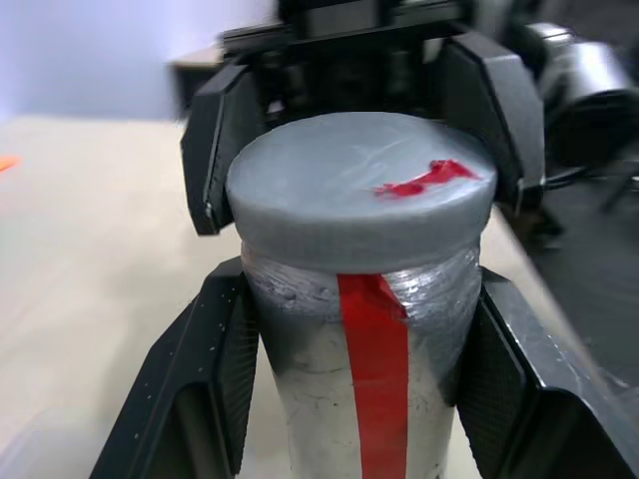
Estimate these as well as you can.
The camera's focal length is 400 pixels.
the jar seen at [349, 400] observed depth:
7.2 centimeters
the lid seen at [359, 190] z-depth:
6.1 centimeters
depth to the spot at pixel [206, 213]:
6.8 centimeters
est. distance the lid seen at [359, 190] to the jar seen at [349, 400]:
3.9 centimeters
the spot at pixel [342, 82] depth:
12.3 centimeters
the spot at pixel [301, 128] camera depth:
8.2 centimeters
